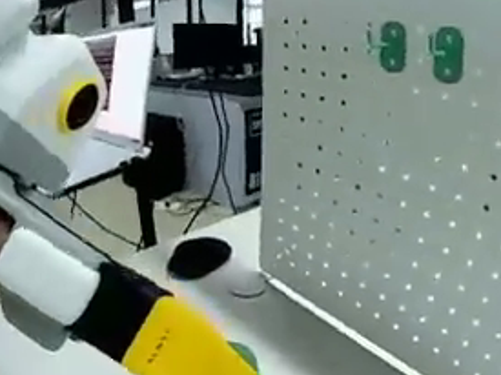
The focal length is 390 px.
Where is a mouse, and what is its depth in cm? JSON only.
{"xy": [195, 257], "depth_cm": 56.7}
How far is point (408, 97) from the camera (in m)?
0.284
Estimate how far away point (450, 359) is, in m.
0.311
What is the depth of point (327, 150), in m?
0.377
